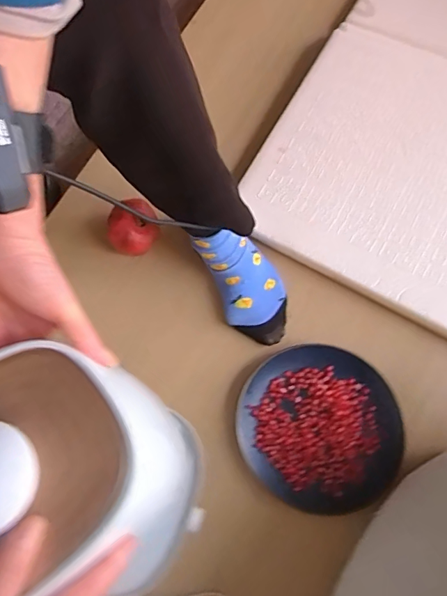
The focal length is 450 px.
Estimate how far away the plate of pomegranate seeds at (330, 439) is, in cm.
57.5
